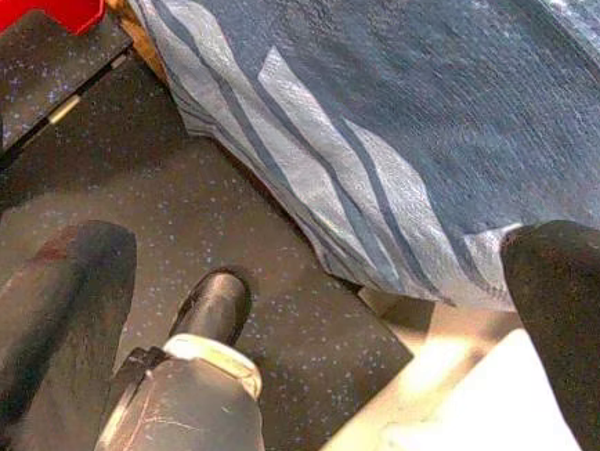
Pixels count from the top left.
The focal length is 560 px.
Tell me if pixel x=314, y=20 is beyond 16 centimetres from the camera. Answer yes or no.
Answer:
yes
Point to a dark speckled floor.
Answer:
x=214, y=205
